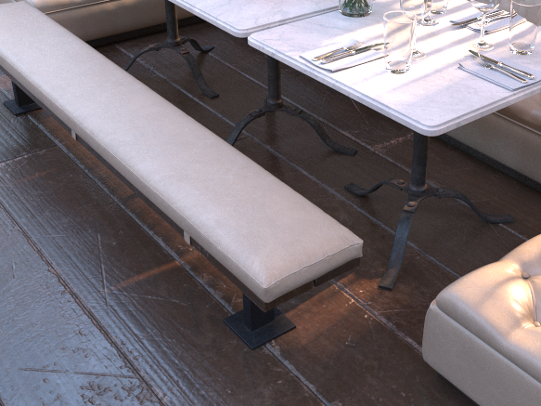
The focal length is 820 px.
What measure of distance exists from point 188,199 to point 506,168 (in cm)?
136

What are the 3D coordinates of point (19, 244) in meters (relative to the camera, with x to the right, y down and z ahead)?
(-0.81, 0.13, 2.76)

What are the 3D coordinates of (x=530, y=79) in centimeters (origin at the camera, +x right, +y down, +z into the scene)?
(70, -33, 216)

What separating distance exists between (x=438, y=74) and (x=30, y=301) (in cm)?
136

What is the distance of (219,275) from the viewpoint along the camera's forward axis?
2.59 m

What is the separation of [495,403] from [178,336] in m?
0.89

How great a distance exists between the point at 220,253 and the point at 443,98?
689 millimetres

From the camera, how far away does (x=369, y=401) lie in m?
2.14

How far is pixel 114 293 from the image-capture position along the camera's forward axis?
254 cm

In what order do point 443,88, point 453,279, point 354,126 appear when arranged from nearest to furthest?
point 443,88 < point 453,279 < point 354,126

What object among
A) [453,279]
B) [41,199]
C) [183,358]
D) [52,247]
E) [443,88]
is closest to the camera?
[443,88]

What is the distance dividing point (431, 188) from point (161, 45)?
1673 millimetres

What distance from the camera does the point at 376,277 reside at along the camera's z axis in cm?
256

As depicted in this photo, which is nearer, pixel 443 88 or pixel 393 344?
pixel 443 88

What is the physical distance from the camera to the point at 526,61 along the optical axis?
2278 millimetres

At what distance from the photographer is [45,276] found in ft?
8.59

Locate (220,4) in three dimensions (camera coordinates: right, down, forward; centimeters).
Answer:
(-17, -67, 273)

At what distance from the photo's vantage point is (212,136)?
253cm

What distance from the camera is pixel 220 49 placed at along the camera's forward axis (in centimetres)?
414

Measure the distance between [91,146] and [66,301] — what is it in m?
0.48

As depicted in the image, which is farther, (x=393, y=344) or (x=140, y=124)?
(x=140, y=124)

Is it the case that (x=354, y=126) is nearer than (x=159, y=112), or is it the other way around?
(x=159, y=112)

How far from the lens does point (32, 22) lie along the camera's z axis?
133 inches
